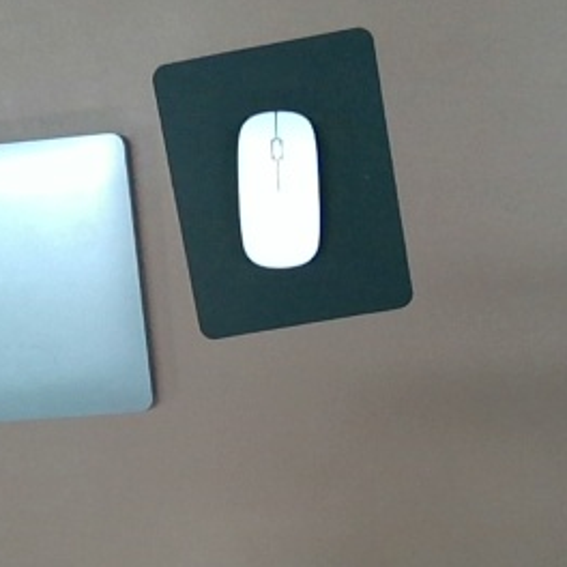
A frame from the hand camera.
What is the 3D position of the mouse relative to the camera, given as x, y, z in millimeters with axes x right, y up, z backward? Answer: (7, 116, -601)
